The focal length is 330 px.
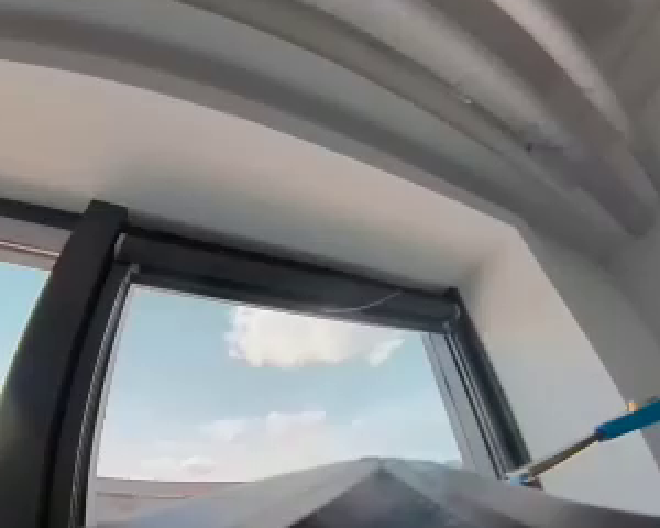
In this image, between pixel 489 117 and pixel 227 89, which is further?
pixel 489 117

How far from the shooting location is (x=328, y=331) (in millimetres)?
817

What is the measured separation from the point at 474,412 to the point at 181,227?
0.799 meters

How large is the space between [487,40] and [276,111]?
53.8 cm

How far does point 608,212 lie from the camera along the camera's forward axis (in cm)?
104.5

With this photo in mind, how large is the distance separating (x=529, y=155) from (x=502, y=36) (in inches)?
13.91

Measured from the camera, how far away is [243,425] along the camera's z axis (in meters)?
0.624

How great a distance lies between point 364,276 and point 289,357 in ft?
0.941

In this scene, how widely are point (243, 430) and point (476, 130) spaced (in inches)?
35.99

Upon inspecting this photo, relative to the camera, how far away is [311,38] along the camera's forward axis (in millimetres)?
637

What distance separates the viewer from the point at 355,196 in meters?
0.683

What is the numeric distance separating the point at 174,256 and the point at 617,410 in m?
0.902

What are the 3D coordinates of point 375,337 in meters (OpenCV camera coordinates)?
(0.119, 0.199, 0.872)

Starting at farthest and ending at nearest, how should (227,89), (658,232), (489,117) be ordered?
(658,232)
(489,117)
(227,89)

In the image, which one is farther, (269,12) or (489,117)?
(489,117)

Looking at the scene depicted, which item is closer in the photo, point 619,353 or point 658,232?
point 619,353

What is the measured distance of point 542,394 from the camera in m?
0.612

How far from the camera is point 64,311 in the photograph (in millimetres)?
443

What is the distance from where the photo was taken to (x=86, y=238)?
1.792 feet

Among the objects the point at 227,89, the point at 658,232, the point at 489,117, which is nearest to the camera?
the point at 227,89

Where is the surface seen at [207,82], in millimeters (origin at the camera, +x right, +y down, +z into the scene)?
(-221, -323, 553)

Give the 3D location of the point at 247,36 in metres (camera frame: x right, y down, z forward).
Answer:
(-0.175, -0.462, 0.613)

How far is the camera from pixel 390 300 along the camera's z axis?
31.28 inches
